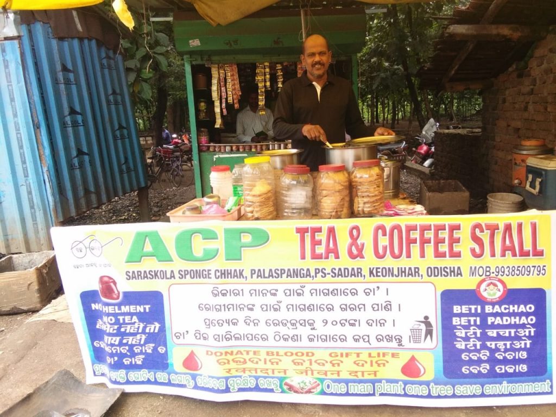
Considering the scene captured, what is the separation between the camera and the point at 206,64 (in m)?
5.77

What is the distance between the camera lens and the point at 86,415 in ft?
7.41

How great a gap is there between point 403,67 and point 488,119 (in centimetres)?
343

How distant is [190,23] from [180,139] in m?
9.15

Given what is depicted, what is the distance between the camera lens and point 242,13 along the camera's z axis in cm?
446

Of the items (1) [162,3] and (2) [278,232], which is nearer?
(2) [278,232]

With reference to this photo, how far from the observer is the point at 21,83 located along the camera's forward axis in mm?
4273

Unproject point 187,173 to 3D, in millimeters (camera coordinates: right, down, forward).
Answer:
(-2880, -1109, 12953)

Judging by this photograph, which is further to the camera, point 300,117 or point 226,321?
point 300,117

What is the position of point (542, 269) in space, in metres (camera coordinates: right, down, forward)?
(1.29, 0.30, 2.00)

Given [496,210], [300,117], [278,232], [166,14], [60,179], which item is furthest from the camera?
[166,14]

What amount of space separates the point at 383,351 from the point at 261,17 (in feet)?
15.1

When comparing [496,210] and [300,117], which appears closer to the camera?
[496,210]

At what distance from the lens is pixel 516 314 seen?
2.04m

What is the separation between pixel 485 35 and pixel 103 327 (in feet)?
16.7

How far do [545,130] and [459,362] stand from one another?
416cm

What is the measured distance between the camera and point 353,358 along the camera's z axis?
2.15 meters

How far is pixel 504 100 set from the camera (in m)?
6.18

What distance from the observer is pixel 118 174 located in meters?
5.76

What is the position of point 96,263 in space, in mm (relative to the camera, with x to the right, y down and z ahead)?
(-1009, 303, 2271)

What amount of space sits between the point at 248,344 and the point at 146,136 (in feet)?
70.8

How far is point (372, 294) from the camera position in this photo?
2.09 meters

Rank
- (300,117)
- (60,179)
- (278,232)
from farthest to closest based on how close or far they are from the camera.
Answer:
(60,179) > (300,117) > (278,232)
